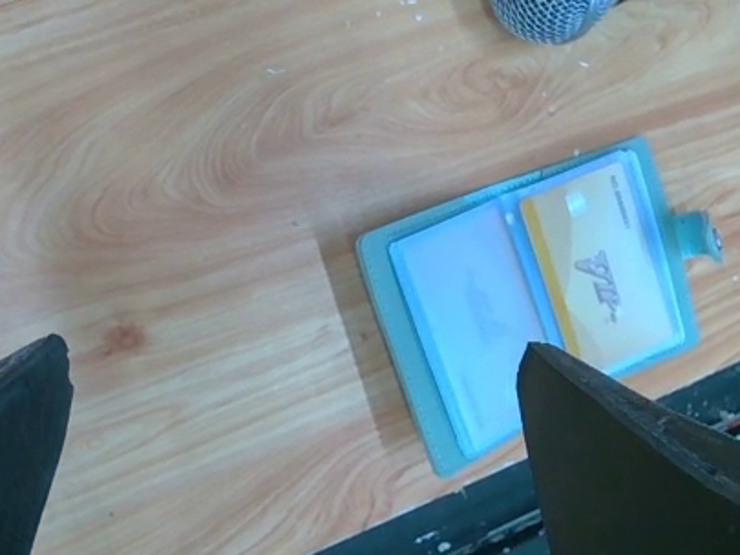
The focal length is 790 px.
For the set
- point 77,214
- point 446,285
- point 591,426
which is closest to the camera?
point 591,426

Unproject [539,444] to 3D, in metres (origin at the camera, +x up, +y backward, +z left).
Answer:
(-0.029, -0.142, -0.029)

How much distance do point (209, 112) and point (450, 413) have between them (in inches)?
6.16

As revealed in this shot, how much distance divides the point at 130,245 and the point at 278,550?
14.2 cm

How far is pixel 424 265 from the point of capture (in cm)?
32.4

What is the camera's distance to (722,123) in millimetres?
392

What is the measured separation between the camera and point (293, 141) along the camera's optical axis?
32.9 cm

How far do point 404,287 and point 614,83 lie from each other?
0.483 feet

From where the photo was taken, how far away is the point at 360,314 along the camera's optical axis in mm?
340

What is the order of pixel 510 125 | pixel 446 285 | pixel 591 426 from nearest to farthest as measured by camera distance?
pixel 591 426
pixel 446 285
pixel 510 125

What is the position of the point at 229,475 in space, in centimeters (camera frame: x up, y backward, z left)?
(-8.2, -32.5, 5.9)

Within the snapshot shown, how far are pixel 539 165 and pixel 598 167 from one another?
25mm

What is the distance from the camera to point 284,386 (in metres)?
0.331

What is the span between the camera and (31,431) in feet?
0.409

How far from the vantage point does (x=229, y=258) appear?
12.67 inches

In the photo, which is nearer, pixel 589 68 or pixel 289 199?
pixel 289 199

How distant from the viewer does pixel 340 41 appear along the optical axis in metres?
0.333

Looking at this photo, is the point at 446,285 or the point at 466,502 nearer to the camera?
the point at 446,285

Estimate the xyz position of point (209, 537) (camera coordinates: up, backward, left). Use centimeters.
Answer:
(-10.8, -32.4, 6.7)

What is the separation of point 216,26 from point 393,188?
0.100 m

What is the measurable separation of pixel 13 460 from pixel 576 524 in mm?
86

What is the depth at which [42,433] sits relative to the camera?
13.1cm

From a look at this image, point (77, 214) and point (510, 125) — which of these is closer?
point (77, 214)
